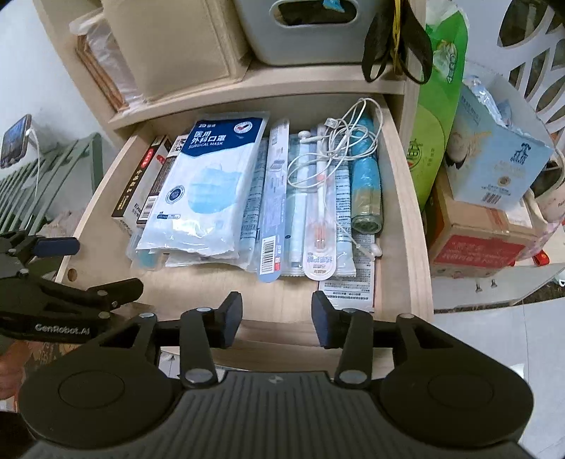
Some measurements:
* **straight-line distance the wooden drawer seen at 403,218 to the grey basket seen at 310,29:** 0.207 meters
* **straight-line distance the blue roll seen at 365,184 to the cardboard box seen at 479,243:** 0.342 meters
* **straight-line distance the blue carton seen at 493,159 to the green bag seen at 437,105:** 0.129 meters
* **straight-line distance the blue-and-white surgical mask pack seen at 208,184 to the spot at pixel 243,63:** 0.152 meters
